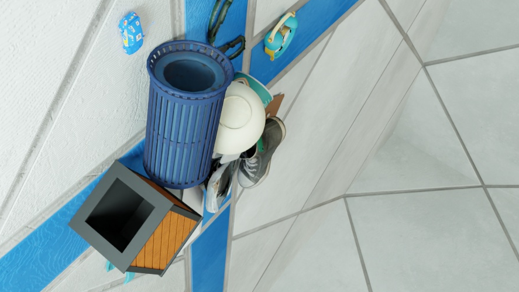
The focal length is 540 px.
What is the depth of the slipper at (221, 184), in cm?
127.4
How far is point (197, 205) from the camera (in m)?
1.195
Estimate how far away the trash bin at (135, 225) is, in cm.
99.5
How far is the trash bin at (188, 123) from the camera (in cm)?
93.5
